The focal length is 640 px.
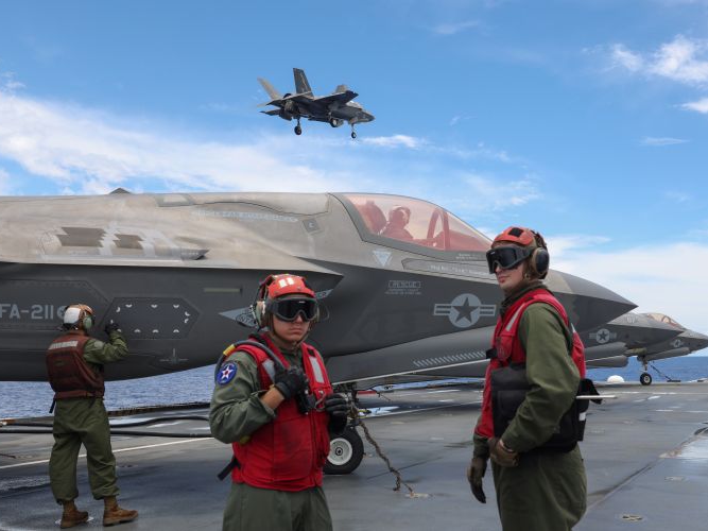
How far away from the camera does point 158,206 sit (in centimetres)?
752

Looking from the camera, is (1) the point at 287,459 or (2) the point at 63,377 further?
(2) the point at 63,377

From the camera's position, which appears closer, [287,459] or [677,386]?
[287,459]

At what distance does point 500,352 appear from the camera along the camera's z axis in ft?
10.5

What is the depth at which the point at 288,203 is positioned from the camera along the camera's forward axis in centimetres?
778

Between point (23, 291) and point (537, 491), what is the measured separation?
529 cm

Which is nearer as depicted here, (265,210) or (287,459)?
(287,459)

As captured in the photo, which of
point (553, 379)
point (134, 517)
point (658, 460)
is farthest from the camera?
point (658, 460)

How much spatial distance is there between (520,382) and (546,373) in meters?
0.19

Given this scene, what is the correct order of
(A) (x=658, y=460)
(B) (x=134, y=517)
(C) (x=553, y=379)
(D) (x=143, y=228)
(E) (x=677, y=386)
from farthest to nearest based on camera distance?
(E) (x=677, y=386), (A) (x=658, y=460), (D) (x=143, y=228), (B) (x=134, y=517), (C) (x=553, y=379)

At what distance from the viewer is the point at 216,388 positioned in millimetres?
2872

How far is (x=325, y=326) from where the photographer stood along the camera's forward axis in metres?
7.38

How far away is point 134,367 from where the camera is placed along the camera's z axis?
6843 mm

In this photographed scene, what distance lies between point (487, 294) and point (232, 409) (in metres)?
5.42

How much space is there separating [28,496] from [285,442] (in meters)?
5.59

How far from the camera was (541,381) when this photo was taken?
2.88 metres

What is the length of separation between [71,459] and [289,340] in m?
3.96

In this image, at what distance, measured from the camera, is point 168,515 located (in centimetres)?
602

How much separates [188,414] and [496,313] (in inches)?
462

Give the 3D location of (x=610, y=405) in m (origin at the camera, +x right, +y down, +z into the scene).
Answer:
(7.75, 4.21, 19.23)

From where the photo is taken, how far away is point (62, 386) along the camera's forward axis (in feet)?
19.7

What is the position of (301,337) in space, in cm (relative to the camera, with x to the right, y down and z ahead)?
(-25, 35, 312)

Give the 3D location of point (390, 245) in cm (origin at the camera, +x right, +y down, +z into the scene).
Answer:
(44, -24, 778)
